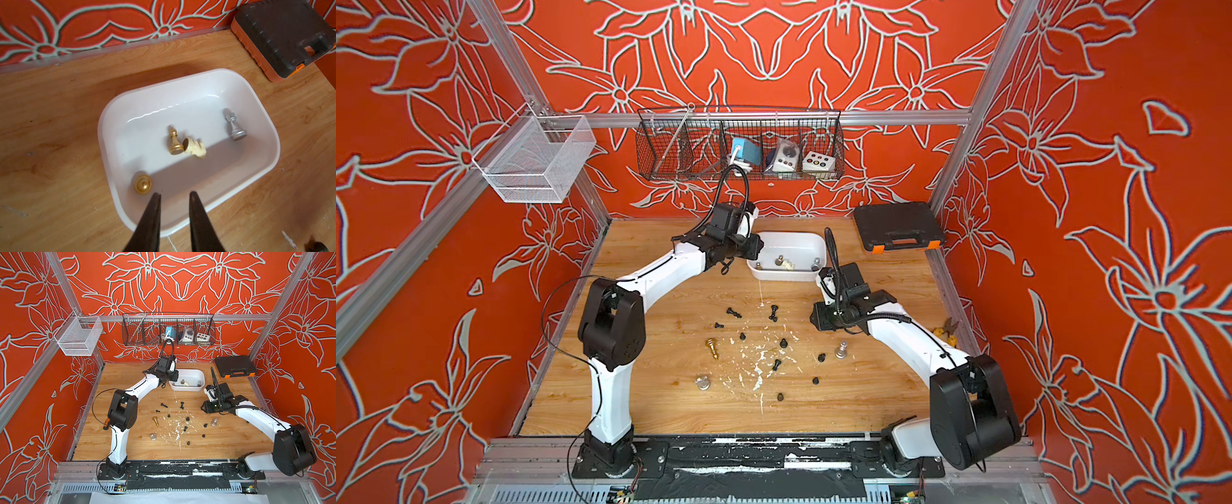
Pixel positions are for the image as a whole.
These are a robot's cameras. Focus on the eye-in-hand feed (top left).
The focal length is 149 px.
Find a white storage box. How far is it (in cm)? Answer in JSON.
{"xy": [189, 90], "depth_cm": 26.1}
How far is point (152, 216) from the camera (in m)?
0.07
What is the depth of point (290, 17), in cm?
39.0
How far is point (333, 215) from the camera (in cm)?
27.7
